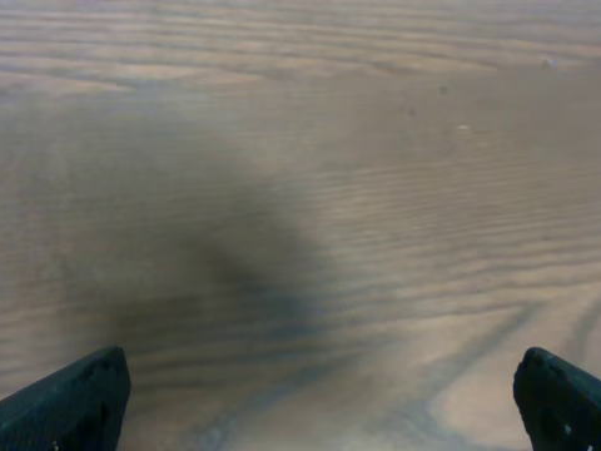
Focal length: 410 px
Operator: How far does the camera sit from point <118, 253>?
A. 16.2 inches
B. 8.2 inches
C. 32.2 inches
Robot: B
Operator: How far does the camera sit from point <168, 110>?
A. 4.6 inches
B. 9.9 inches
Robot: B
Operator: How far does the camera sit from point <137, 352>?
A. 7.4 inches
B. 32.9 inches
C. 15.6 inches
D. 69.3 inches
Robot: A
